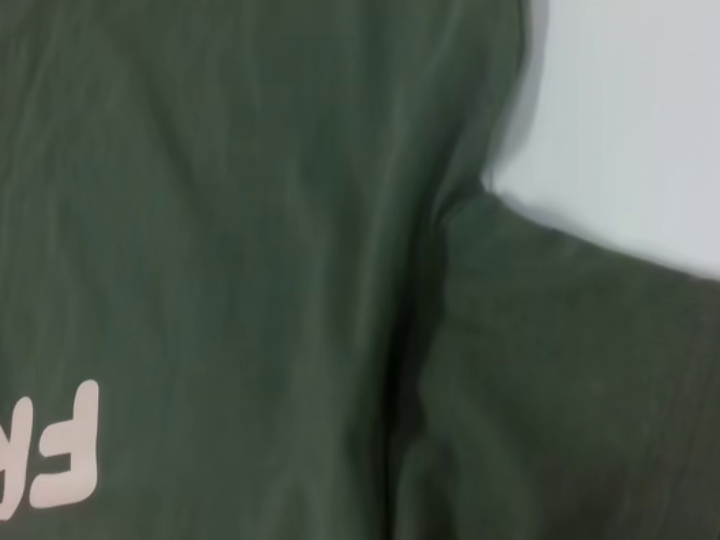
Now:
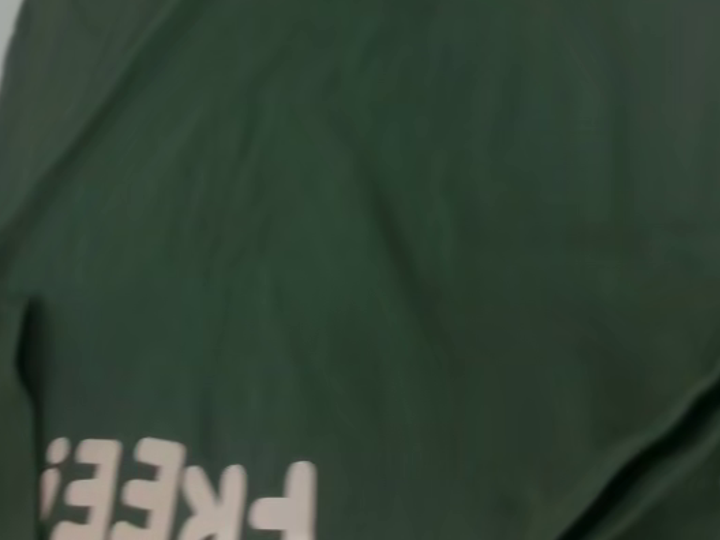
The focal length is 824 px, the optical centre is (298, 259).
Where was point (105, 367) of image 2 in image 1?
out of view
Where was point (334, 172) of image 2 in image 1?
[112, 88]
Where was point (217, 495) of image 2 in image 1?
[6, 431]
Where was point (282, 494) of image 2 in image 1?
[69, 417]
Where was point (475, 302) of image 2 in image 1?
[242, 192]
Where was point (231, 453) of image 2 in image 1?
[18, 386]
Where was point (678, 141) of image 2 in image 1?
[416, 4]
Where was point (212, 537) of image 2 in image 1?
[2, 475]
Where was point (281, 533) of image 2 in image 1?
[68, 457]
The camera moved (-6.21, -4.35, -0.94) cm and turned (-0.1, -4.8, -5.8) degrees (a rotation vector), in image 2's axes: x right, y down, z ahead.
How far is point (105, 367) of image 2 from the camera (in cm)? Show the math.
Same point in image 1: out of view, so can't triangulate
Depth ≈ 43.4 cm
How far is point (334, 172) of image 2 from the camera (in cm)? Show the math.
Same point in image 1: (112, 88)
Lens distortion: small
With the camera's turn undone = (112, 88) rotated by (0.1, 4.8, 5.8) degrees = (201, 75)
Disparity in x = 201 - 334 = -133 px
Pixels from centre = 201 - 298 = -97 px
Depth = (focal length × move right - pixels from centre × move ahead) / disparity = (824 × (-6.21) - (-97) × (-0.94)) / (-133) = (-5117.04 - 91.18) / (-133) = -5208.22 / (-133) = 39.2 cm
